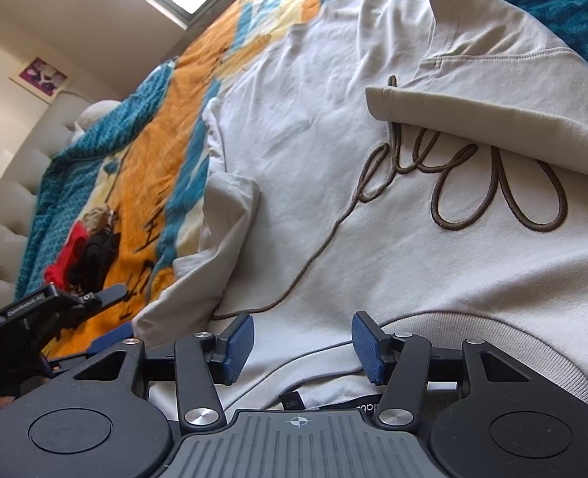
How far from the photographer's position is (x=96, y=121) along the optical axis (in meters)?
1.408

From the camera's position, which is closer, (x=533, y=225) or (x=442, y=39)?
(x=533, y=225)

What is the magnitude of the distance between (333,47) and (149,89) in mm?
1277

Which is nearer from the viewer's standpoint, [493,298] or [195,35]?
[493,298]

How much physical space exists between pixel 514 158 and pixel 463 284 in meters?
0.074

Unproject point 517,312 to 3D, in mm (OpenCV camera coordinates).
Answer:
(86, 28, 104)

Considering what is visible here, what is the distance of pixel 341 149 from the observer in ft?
0.794

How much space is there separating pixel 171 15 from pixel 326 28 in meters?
2.014

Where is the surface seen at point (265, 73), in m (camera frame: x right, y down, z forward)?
(-0.041, -0.235, 0.426)

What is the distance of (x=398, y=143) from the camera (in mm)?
207

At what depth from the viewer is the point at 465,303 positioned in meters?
0.123

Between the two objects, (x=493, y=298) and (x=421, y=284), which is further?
(x=421, y=284)

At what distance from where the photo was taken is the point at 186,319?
0.222 metres

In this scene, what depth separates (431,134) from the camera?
18.8 centimetres

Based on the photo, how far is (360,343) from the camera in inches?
4.20

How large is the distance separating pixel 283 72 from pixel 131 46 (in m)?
2.198

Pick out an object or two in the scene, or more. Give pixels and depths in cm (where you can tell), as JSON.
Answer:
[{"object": "blanket", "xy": [127, 175]}, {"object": "cream sweatshirt", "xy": [318, 154], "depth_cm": 26.0}]

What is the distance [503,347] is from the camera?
10.0cm
